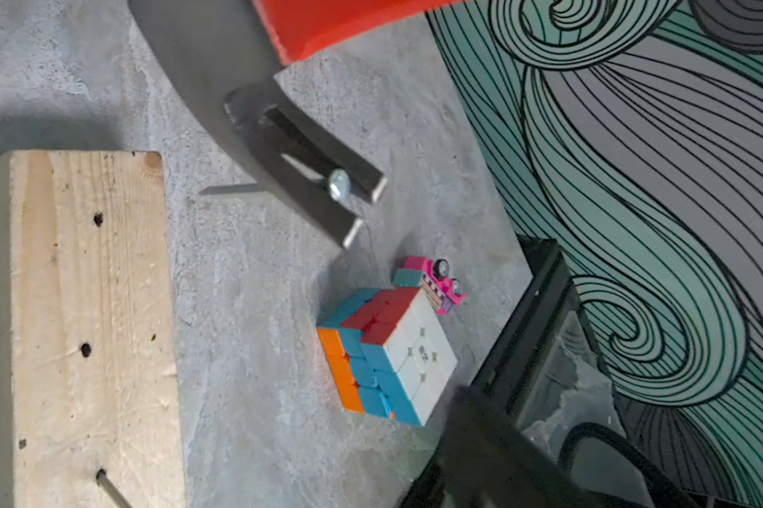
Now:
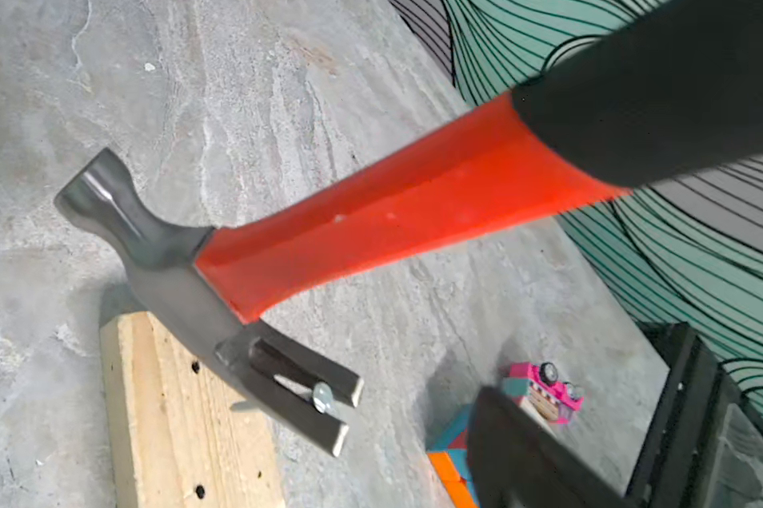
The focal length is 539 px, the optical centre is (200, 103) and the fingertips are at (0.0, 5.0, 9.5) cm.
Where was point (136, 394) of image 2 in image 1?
[23, 240]
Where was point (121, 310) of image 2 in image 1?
[17, 145]
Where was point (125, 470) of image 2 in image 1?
[1, 320]
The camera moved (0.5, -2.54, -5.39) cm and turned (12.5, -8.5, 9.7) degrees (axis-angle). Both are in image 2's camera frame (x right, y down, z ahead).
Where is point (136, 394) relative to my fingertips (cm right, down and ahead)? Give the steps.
Same point in image 1: (23, 240)
Lens distortion: small
Without the rotation = (23, 240) rotated by (-12.5, 8.5, -9.7) degrees = (133, 391)
Shift in x = 133 - 136 = -3 px, too small to triangulate
Depth by eye ~ 27.2 cm
Right of the camera ~ -3.2 cm
Down from the camera ~ 13.7 cm
From the fingertips = (right, down, depth) - fingertips = (-3.2, 13.7, 27.2) - (0.0, 5.0, 9.5) = (-3.2, 8.7, 17.7) cm
Is that point where the fingertips would close? no
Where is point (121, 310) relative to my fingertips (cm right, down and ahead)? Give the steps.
Same point in image 1: (17, 145)
Lens distortion: small, but non-square pixels can throw off triangulation
Depth by eye ~ 32.8 cm
Right of the camera ~ -4.8 cm
Down from the camera ~ 11.8 cm
From the fingertips = (right, down, depth) - fingertips = (-4.8, 11.8, 32.8) - (0.0, 5.0, 9.5) = (-4.8, 6.8, 23.3) cm
Is that point where the fingertips would close? no
